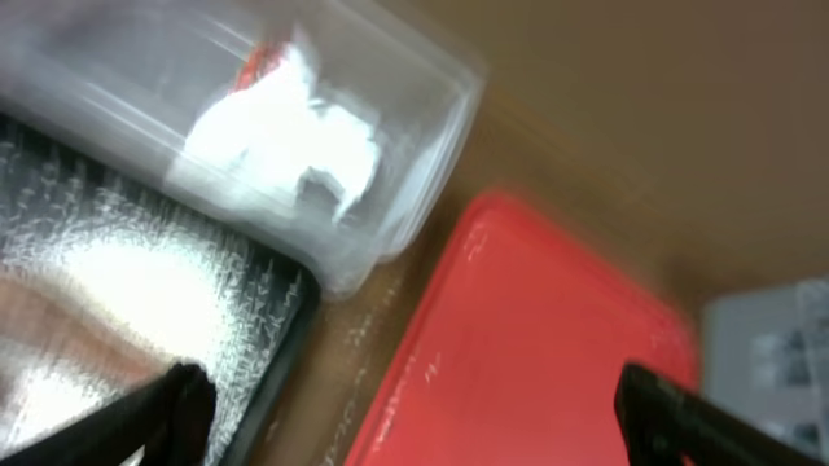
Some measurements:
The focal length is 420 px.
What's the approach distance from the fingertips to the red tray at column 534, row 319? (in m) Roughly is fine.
About 0.25 meters along the axis.

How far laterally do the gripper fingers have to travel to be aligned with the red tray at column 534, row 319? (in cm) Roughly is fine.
My estimate is 11 centimeters right.

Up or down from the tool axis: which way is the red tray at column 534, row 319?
It's down.

